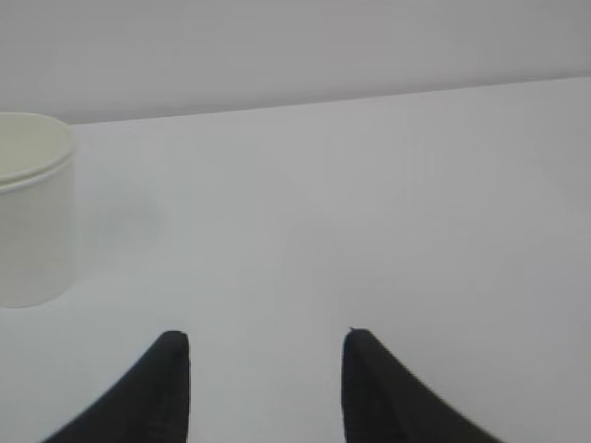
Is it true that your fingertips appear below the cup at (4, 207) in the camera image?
Yes.
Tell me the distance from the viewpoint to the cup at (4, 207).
About 235 mm.
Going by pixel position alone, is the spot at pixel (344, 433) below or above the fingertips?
Below.
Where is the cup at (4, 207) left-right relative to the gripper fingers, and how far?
117 mm to the left.
